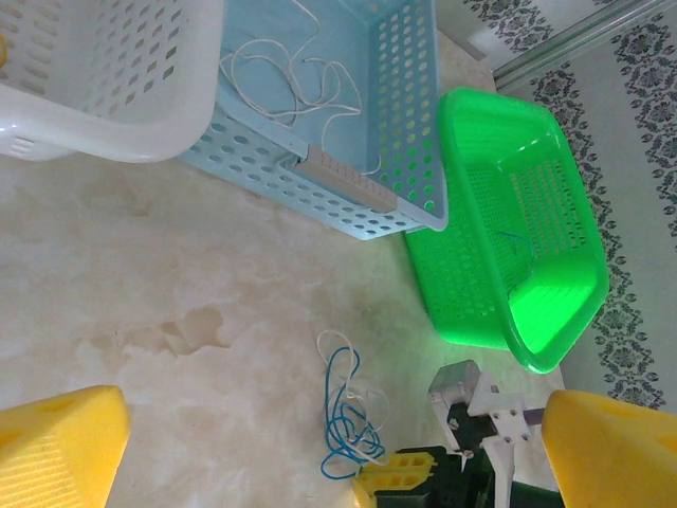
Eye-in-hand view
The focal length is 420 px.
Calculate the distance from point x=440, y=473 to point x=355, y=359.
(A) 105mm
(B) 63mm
(A) 105mm
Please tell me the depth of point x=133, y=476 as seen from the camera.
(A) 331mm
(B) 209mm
(B) 209mm
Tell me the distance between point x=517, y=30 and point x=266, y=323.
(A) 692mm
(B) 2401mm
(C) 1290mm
(A) 692mm
